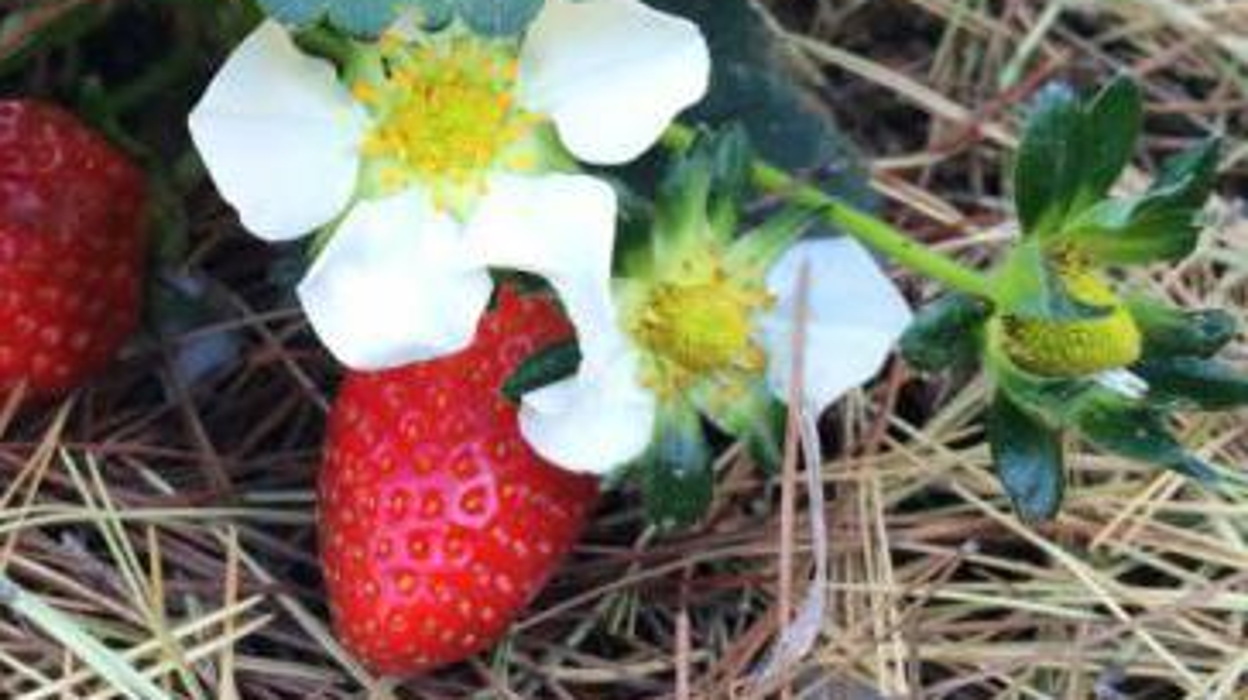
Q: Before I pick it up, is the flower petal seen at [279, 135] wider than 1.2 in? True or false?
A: false
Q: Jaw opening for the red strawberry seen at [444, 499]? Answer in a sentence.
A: That'd be about 1.0 in.
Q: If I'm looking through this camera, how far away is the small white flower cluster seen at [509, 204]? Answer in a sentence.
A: It's 11.6 in away.
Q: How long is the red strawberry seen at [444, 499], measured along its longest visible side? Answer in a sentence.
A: I'd say 1.5 in.
